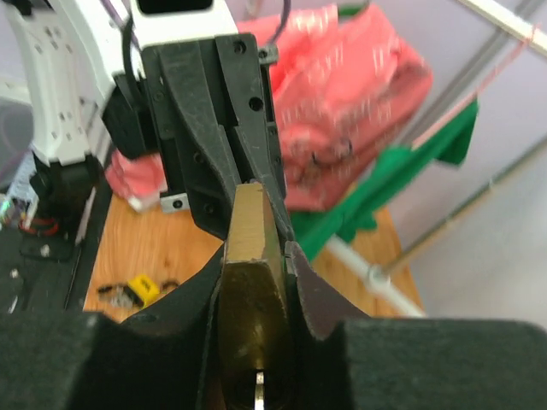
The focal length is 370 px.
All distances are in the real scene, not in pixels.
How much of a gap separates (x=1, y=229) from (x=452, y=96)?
3.144 feet

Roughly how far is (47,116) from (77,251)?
23.2 centimetres

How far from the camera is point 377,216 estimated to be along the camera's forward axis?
956 millimetres

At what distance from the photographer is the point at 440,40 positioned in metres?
0.783

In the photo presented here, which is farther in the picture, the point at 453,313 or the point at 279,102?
the point at 453,313

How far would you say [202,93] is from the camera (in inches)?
7.15

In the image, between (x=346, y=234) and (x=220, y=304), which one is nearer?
(x=220, y=304)

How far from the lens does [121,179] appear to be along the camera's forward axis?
68.1 centimetres

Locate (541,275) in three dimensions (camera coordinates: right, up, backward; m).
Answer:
(0.475, -0.125, -0.640)

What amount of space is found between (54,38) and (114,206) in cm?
32.1

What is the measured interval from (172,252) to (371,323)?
66.6 centimetres

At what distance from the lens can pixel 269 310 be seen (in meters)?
0.084

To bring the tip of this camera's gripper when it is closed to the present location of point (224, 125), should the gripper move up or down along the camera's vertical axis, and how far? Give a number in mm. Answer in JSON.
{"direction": "up", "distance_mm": 60}

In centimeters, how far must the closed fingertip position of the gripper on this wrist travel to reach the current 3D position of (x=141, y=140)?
18.5

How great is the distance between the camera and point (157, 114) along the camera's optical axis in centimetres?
19.1

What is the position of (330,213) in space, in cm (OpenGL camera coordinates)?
(7.2, -1.1, -46.3)

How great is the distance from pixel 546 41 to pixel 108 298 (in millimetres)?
713

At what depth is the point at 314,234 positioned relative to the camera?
0.482 meters

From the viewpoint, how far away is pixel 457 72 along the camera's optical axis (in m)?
0.858

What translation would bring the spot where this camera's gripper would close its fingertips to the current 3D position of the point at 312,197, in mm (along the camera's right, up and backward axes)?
(91, 35, -678)

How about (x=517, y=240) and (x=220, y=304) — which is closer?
(x=220, y=304)

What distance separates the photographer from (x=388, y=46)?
53.7cm

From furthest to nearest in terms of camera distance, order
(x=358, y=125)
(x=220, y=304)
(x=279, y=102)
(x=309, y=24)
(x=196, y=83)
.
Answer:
(x=358, y=125), (x=279, y=102), (x=309, y=24), (x=196, y=83), (x=220, y=304)

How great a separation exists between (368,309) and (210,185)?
65.4cm

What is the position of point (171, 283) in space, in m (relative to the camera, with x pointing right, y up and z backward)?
(-0.173, -0.133, -0.627)

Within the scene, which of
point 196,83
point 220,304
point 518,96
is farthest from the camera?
point 518,96

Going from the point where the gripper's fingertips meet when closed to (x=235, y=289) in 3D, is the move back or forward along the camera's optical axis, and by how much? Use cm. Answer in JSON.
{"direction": "back", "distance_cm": 6.6}
